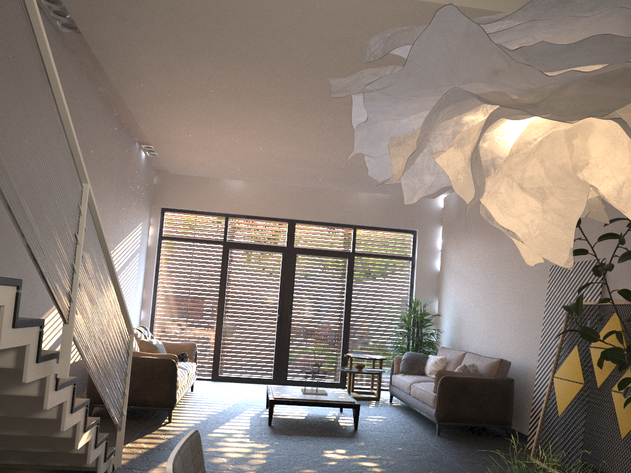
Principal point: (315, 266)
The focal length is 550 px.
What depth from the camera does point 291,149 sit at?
7204 millimetres

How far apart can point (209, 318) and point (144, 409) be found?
3640 millimetres

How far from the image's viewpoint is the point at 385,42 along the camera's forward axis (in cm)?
102

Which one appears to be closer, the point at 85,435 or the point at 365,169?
the point at 85,435

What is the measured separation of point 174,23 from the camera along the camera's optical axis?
4152 mm

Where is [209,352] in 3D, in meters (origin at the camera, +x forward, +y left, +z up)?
(9.44, 1.84, -1.49)

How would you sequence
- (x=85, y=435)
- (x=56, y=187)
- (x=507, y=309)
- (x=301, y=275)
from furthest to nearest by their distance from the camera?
(x=301, y=275)
(x=507, y=309)
(x=85, y=435)
(x=56, y=187)

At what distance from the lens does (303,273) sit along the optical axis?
31.9 feet

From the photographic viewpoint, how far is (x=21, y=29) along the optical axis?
1960mm

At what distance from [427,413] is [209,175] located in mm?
5154

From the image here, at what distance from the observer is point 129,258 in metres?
7.98

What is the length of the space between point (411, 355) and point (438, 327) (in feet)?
5.62

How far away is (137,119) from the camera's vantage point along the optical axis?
21.2 ft

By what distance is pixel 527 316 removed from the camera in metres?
6.56

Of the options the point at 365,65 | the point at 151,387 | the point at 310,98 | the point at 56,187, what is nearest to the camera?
the point at 56,187

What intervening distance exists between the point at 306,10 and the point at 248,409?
193 inches

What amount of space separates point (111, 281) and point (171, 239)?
20.0 ft

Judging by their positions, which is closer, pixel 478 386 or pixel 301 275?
pixel 478 386

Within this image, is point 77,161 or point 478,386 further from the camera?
point 478,386

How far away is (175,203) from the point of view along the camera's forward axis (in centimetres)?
939

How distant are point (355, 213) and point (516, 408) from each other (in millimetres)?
4429

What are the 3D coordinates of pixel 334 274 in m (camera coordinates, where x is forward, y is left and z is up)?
(9.79, -0.35, -0.14)

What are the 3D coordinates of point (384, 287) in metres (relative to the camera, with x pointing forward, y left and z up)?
(9.88, -1.24, -0.39)
